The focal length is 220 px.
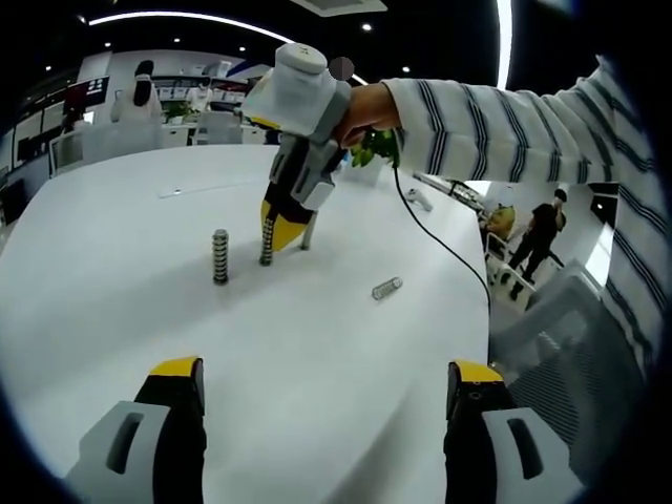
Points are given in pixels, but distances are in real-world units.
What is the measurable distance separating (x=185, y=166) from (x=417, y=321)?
68.3 centimetres

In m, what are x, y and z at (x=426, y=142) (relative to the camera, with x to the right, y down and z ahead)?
(0.086, -0.107, 0.165)

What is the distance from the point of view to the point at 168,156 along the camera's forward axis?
0.571 m

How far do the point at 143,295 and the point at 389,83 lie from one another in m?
0.303

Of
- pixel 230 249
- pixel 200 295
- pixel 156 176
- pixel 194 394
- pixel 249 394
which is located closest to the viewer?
pixel 194 394

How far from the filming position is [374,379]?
0.552ft

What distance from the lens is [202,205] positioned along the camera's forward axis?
0.336 m

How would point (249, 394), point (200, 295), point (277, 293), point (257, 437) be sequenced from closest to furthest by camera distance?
1. point (257, 437)
2. point (249, 394)
3. point (200, 295)
4. point (277, 293)

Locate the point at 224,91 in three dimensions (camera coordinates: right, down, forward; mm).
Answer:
(-2612, -4156, 3774)

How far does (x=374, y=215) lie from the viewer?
52.0 centimetres

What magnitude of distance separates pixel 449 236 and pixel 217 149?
960 millimetres

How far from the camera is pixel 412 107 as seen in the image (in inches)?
5.80

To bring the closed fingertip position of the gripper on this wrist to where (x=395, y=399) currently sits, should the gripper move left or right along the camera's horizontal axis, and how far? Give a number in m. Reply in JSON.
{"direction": "right", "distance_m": 0.050}

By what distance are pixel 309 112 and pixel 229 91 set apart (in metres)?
6.019

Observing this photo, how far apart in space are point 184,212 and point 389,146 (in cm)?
68.8

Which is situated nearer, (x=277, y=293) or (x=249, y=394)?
(x=249, y=394)

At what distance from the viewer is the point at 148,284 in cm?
17.1

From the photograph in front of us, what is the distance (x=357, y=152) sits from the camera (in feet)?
2.318

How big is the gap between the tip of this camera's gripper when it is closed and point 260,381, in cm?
6.8

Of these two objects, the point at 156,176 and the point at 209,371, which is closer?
the point at 209,371

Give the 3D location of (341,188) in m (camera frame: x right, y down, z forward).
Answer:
(0.033, -0.225, 0.658)

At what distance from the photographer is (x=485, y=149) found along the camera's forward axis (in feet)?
0.507

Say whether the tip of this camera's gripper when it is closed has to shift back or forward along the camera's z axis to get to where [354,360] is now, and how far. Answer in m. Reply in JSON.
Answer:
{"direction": "forward", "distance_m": 0.066}

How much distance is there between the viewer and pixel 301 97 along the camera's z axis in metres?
0.123

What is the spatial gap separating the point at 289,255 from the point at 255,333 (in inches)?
5.14

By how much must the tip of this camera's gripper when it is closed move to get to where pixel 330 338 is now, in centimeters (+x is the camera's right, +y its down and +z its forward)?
(-0.4, 1.2, 8.0)

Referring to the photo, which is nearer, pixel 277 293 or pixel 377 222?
pixel 277 293
